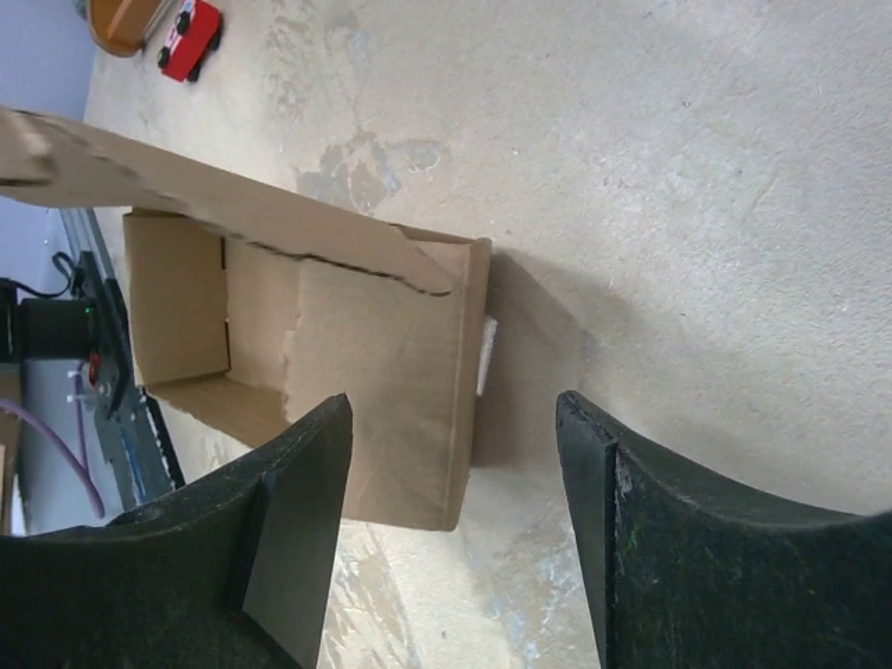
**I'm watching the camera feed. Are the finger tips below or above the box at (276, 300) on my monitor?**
Below.

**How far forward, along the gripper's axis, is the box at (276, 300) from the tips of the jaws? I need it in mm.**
116 mm.

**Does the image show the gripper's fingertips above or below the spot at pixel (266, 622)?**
Above.

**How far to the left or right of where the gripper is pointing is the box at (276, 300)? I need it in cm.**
Left by 9 cm.

